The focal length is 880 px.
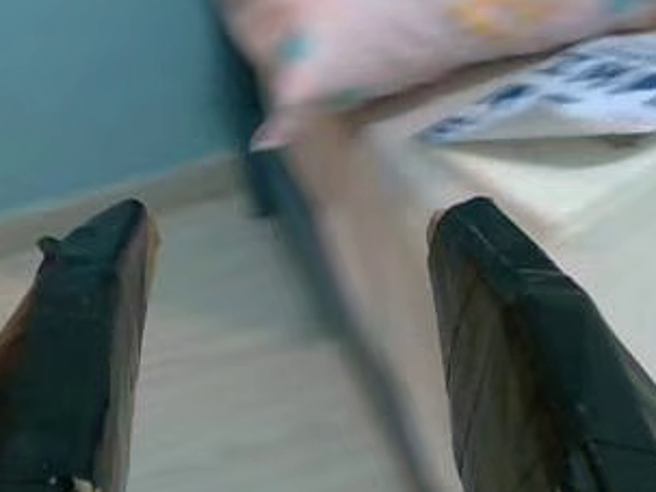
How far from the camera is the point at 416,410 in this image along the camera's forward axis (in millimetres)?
723

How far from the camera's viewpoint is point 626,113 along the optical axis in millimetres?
614

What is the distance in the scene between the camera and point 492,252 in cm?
9.2

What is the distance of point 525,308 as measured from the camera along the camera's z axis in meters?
0.08

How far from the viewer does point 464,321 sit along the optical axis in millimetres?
96

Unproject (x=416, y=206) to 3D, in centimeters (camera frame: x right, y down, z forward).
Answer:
(6.0, -2.9, 63.9)

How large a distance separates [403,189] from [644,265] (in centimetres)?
17.0

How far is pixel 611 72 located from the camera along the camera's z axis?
0.67m

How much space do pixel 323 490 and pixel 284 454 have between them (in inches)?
2.37

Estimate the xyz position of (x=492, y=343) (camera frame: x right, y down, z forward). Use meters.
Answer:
(0.015, 0.009, 0.087)

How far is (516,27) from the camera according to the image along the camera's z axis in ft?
2.19

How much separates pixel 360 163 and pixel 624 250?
0.22 m

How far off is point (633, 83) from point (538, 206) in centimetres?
13.2

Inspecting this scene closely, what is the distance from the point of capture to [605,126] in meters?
0.60

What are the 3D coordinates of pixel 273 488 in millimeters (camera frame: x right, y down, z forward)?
(-61, 252, 969)

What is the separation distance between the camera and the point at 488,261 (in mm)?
91

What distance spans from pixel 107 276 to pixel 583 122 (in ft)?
1.85
